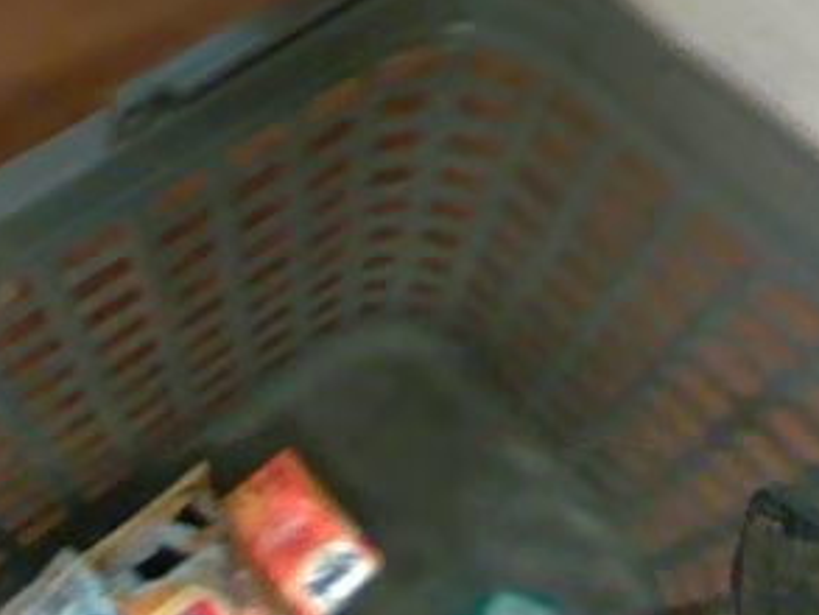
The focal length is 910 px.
Question: How wide is the snack bag at x=300, y=540, for grasping purposes?
Answer: 4.8 centimetres

Question: The snack bag at x=300, y=540, length end to end?
Answer: 7.5 centimetres

Question: What's the depth of the snack bag at x=300, y=540 in this frame?
Answer: 44.3 centimetres

